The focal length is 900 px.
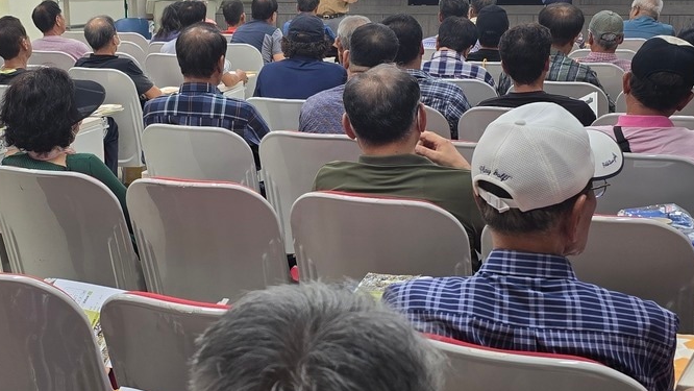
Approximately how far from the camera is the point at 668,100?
135 inches

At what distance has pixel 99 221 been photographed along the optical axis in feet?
8.97

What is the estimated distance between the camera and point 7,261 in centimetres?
310

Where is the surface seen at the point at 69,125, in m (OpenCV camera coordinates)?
(-0.89, -0.22, 2.81)

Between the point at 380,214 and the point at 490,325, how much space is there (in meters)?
0.84

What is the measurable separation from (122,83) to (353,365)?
4.63 meters

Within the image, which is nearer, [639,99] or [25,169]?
[25,169]

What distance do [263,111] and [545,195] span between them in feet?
10.3

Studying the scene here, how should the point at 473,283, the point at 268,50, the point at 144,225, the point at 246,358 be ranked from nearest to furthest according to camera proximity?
the point at 246,358 → the point at 473,283 → the point at 144,225 → the point at 268,50

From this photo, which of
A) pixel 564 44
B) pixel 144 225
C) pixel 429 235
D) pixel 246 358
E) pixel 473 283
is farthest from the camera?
pixel 564 44

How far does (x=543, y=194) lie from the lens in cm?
169

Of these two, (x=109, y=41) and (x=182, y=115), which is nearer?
(x=182, y=115)

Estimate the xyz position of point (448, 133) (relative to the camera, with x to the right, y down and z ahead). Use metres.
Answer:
(0.44, -0.27, 4.09)

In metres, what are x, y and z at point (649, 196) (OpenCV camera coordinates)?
(0.97, 0.00, 3.11)

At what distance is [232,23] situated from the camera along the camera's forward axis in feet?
26.4

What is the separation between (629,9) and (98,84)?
8338 millimetres

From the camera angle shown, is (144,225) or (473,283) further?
(144,225)

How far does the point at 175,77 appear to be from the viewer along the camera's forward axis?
6.69 metres

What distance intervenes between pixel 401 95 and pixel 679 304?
36.7 inches

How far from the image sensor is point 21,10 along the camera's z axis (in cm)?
1095

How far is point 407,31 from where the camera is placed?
4785mm

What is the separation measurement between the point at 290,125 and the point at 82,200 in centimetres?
215

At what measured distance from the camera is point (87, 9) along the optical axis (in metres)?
12.6
